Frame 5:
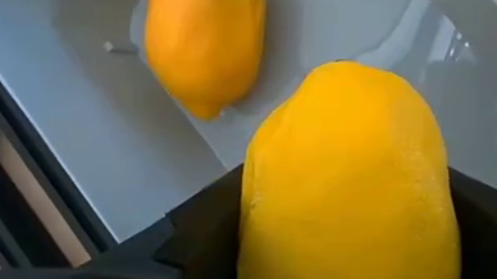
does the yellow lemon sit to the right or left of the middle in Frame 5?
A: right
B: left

A

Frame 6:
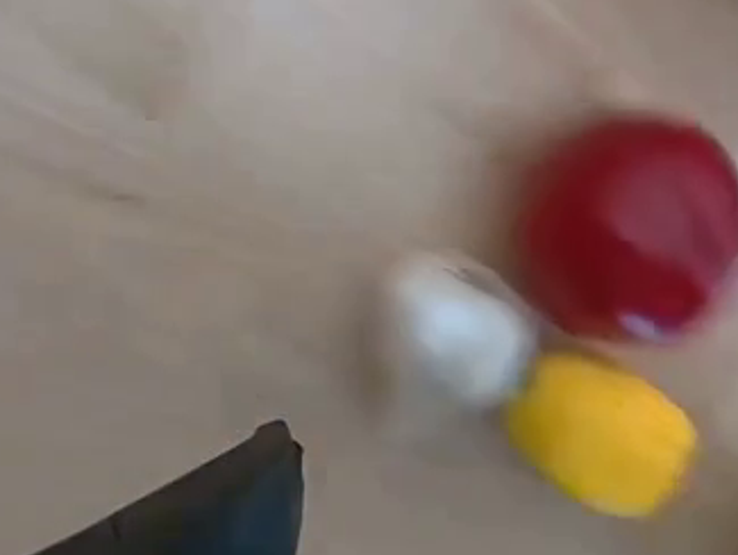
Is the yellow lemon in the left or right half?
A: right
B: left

A

